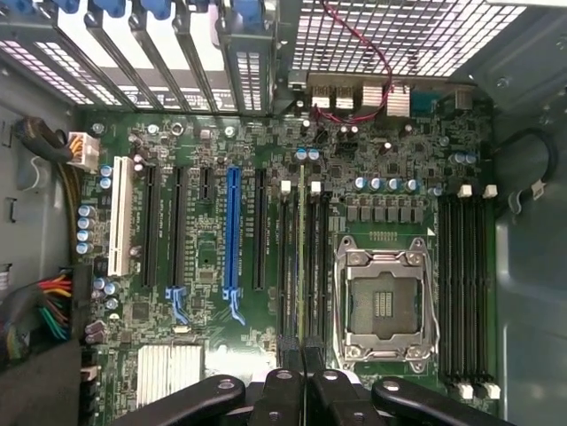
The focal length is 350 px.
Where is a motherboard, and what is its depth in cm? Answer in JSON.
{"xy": [236, 234], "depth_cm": 26.2}
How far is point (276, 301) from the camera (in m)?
0.265
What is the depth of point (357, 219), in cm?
27.2
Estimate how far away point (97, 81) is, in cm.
21.9
